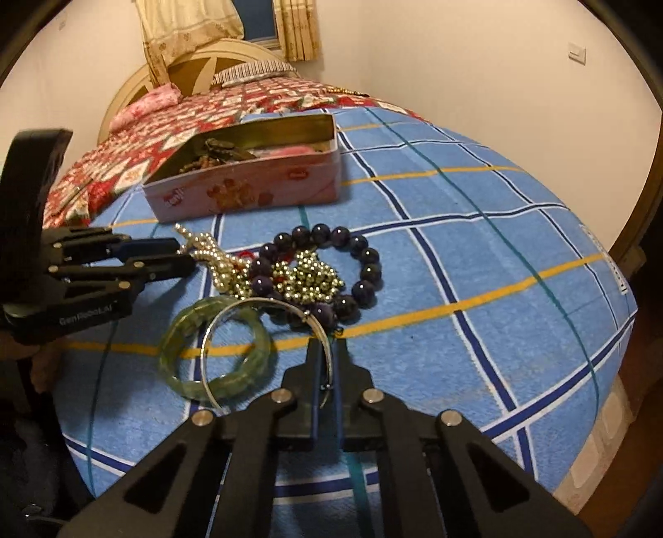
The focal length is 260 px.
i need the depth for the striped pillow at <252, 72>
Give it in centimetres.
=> 134.1 centimetres
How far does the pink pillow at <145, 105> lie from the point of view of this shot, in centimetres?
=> 113.3 centimetres
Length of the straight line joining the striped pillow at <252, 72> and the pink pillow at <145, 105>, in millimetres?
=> 835 millimetres
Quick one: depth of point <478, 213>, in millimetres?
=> 189 millimetres
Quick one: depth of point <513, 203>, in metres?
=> 0.192 metres
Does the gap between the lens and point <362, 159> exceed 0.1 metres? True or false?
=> True
